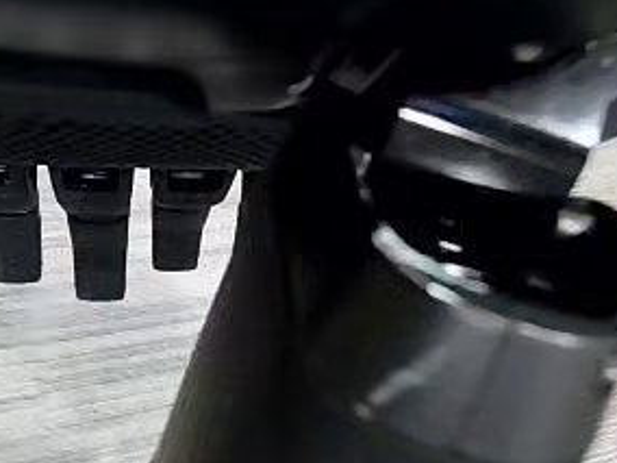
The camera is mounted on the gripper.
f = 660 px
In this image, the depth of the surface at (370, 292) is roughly 6.2 centimetres.
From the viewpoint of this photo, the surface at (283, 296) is 6.8 centimetres away.
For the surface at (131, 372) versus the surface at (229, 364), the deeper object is the surface at (131, 372).
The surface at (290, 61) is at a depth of 6.4 centimetres.
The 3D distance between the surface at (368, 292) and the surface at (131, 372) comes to 55.6 centimetres.
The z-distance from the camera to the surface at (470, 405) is 6.3 centimetres.
